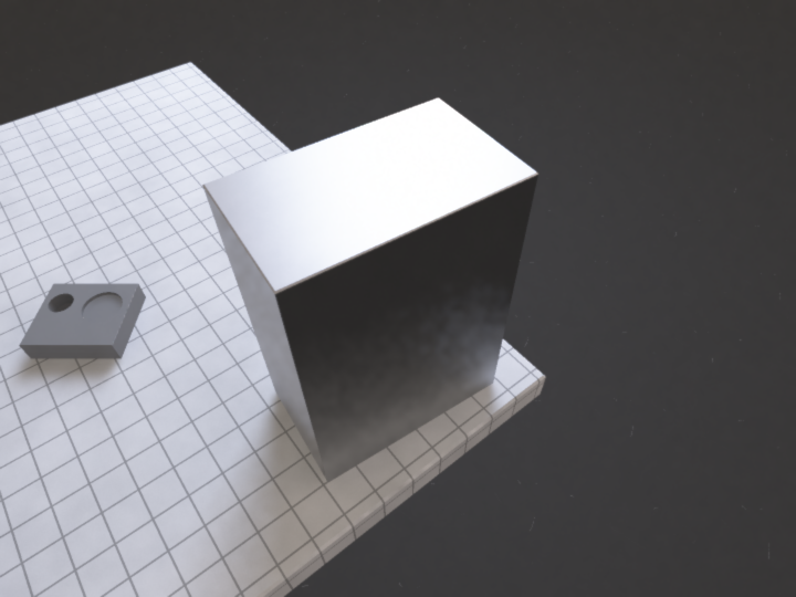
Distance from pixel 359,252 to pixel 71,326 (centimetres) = 32.8
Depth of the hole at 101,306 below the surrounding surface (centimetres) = 0.3
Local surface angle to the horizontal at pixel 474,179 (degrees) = 0
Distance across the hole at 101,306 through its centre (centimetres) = 3.3
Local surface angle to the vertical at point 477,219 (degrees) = 0
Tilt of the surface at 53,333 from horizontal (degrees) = 0
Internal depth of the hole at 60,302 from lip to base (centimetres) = 1.2
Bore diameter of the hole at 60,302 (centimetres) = 2.1
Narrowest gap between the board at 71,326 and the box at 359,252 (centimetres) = 13.5
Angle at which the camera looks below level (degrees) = 50
